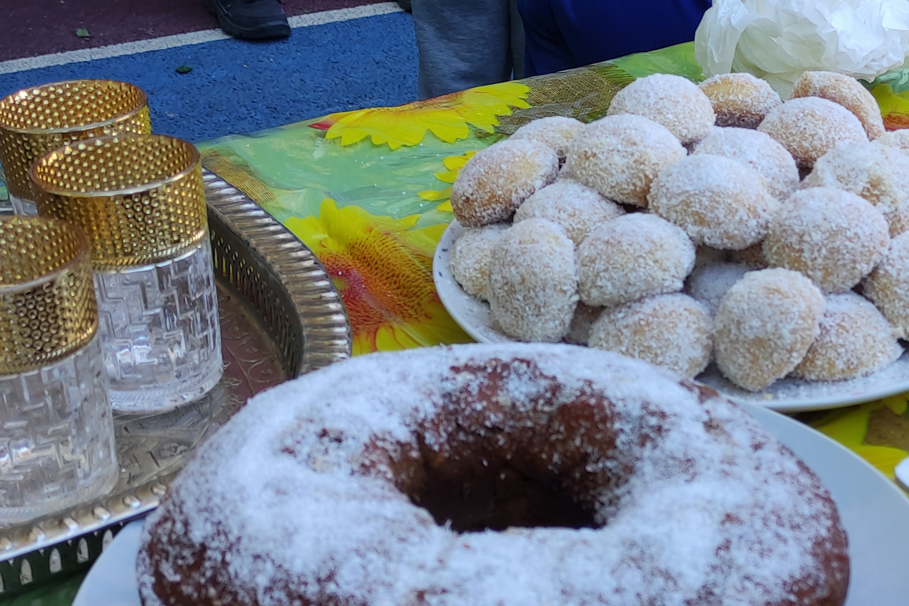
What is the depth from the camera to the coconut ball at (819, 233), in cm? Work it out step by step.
Edge pixels: (777, 211), (880, 259)
True span across the view ≈ 4.5 cm
Apparent span = √((880 - 777)² + (259 - 211)²) = 114 px
Focal length ≈ 1670 px
Distance = focal length × true span / apparent span = 1670 × 4.5 / 114 = 65.9 cm
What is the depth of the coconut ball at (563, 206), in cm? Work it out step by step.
Edge pixels: (515, 219), (625, 212)
True span across the view ≈ 4.6 cm
Apparent span = √((625 - 515)² + (219 - 212)²) = 110 px
Distance = focal length × true span / apparent span = 1670 × 4.6 / 110 = 69.8 cm
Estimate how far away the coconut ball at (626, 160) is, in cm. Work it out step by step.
Edge pixels: (587, 125), (667, 168)
True span across the view ≈ 3.9 cm
Apparent span = √((667 - 587)² + (168 - 125)²) = 91 px
Distance = focal length × true span / apparent span = 1670 × 3.9 / 91 = 71.6 cm
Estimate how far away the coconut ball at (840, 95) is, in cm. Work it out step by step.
Edge pixels: (795, 82), (884, 130)
True span across the view ≈ 4.8 cm
Apparent span = √((884 - 795)² + (130 - 82)²) = 101 px
Distance = focal length × true span / apparent span = 1670 × 4.8 / 101 = 79.4 cm
